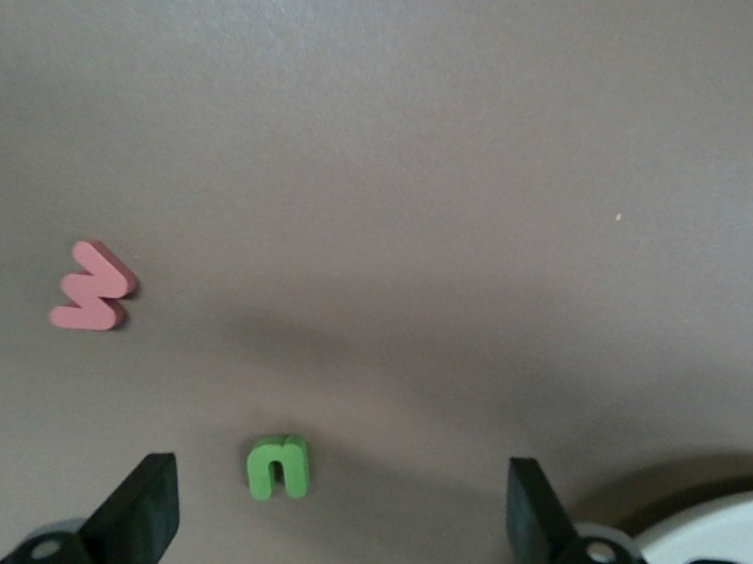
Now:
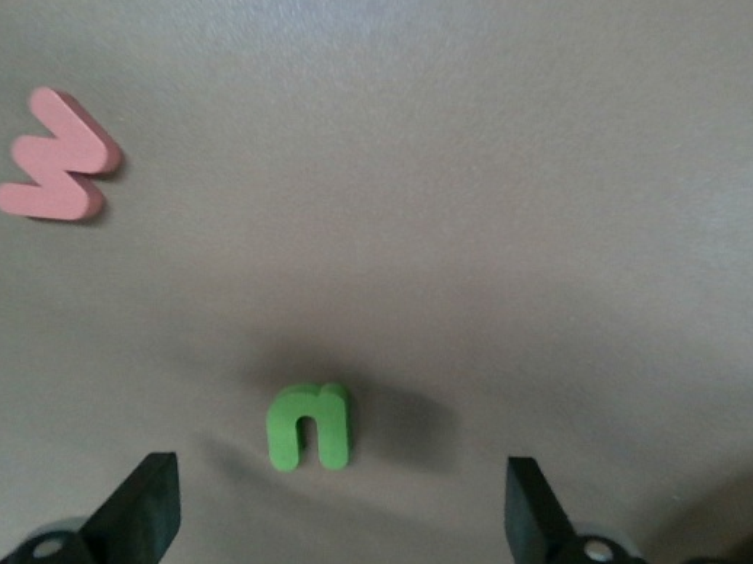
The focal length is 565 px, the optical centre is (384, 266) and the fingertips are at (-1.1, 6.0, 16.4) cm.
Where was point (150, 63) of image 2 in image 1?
[155, 217]
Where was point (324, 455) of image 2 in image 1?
[289, 488]
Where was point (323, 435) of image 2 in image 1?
[288, 473]
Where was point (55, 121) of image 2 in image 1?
[90, 263]
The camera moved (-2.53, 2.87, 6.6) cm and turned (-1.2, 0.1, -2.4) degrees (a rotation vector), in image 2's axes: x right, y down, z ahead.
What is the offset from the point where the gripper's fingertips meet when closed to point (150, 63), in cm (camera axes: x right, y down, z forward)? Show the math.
Match in image 1: (155, 217)
Lens distortion: small
Without the rotation = (155, 217) rotated by (1.2, -0.1, 2.4) degrees = (156, 195)
Shift in y = 195 - 63 = 132 px
Pixels from centre = 195 - 266 = -71 px
Depth = (focal length * move down - pixels from centre * move ahead) / shift = (565 * 2.87 - (-71) * 6.6) / 132 = (1621.55 - (-468.6)) / 132 = 2090.15 / 132 = 15.8 cm
Right of the camera = (x - centre x) * depth / focal length = (150 - 384) * 15.8 / 565 = -6.5 cm
Down from the camera = (y - centre y) * depth / focal length = (63 - 266) * 15.8 / 565 = -5.7 cm
Offset = (right, down, depth) - fingertips = (-6.5, -5.7, 15.8) - (-1.1, 6.0, 16.4) = (-5.4, -11.7, -0.6) cm
If I closed now, would that point be between the fingertips? no
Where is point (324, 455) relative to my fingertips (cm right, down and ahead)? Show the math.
Match in image 1: (289, 488)
Lens distortion: small
Without the rotation = (289, 488) rotated by (1.2, -0.1, 2.4) degrees = (280, 470)
Shift in x = 280 - 324 = -44 px
Pixels from centre = 280 - 384 = -104 px
Depth = (focal length * move right - pixels from centre * move ahead) / shift = (565 * (-2.53) - (-104) * 6.6) / (-44) = (-1429.45 - (-686.4)) / (-44) = -743.05 / (-44) = 16.9 cm
Right of the camera = (x - centre x) * depth / focal length = (324 - 384) * 16.9 / 565 = -1.8 cm
Down from the camera = (y - centre y) * depth / focal length = (455 - 266) * 16.9 / 565 = 5.7 cm
Offset = (right, down, depth) - fingertips = (-1.8, 5.7, 16.9) - (-1.1, 6.0, 16.4) = (-0.7, -0.3, 0.5) cm
If I closed now, would that point be between the fingertips? maybe
